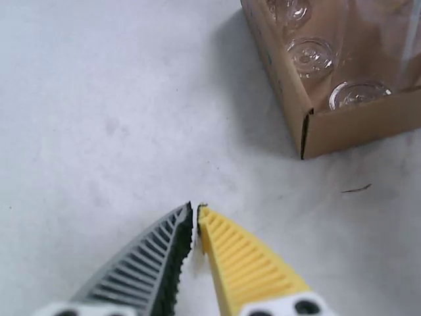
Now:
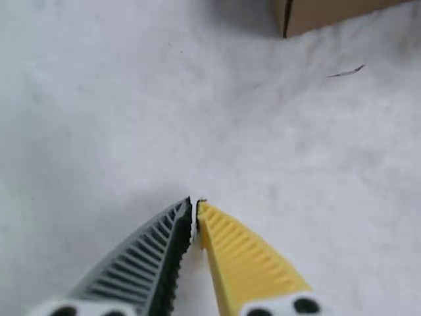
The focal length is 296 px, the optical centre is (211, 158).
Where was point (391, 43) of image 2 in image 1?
[393, 167]
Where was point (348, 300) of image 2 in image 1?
out of view
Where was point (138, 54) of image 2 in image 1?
[184, 167]
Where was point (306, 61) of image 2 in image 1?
[322, 179]
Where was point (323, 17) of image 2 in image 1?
[332, 147]
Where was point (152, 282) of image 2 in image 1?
on the gripper
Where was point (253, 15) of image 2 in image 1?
[276, 141]
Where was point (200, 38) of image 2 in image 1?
[233, 157]
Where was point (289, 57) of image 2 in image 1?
[307, 175]
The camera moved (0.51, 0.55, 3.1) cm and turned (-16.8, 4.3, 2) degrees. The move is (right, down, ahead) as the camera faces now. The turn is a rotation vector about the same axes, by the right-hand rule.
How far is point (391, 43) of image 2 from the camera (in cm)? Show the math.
Match in image 1: (393, 167)
Lens distortion: small
With the camera's turn undone = (393, 167) rotated by (16.8, -4.3, -2) degrees = (368, 74)
Disparity in y = 74 - 43 = 31 px
Pixels from centre = 74 - 158 = -84 px
Depth = (focal length * move down - pixels from centre * move ahead) / disparity = (296 * 0.55 - (-84) * 3.1) / 31 = (162.8 - (-260.4)) / 31 = 423.2 / 31 = 13.7 cm
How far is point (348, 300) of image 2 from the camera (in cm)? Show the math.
Match in image 1: out of view, so can't triangulate
Estimated depth ≈ 12.6 cm
